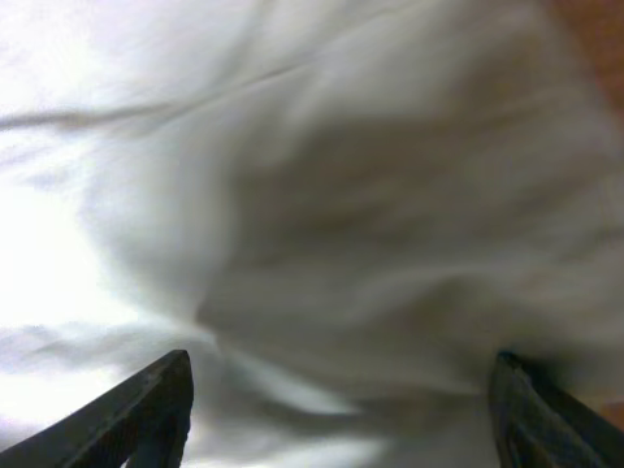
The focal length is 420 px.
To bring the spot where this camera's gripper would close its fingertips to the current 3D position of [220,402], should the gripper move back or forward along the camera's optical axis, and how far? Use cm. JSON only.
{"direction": "forward", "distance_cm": 2.0}

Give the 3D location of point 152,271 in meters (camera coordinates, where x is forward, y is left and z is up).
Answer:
(0.120, 0.044, -0.010)

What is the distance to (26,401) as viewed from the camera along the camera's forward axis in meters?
0.130

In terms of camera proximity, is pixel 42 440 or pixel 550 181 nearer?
pixel 42 440

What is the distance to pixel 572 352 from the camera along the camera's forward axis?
0.093 metres

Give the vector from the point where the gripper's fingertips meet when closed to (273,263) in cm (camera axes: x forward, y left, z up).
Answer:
(1.6, 1.6, 2.7)

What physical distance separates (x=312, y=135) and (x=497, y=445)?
3.46 inches

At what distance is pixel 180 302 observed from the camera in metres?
0.118

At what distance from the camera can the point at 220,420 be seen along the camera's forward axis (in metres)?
0.115

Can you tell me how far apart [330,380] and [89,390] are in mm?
71

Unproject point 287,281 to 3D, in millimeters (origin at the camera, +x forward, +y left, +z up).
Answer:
(110, 6, -12)

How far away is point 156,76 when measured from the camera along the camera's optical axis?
11.9 cm

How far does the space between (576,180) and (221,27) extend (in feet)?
0.321

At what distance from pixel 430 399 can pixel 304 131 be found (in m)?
0.074

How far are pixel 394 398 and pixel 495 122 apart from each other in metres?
0.071

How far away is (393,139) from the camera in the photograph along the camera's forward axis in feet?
0.339

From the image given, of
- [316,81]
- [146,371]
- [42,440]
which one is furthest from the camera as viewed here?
[316,81]

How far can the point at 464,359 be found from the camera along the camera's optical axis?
98mm

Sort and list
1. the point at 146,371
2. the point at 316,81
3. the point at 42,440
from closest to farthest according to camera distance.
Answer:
the point at 42,440 → the point at 146,371 → the point at 316,81

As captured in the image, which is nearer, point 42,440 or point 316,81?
point 42,440

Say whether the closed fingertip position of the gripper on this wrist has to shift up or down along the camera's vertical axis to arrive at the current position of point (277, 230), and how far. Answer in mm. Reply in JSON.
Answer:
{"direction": "up", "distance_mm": 35}

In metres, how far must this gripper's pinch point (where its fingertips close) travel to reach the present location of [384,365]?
0.014

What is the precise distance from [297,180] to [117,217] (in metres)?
0.053

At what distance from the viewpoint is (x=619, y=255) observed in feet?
0.297

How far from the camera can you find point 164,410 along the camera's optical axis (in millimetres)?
91

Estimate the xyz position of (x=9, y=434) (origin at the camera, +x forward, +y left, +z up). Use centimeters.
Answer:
(13.2, 9.0, -6.0)

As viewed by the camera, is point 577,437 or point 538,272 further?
point 538,272
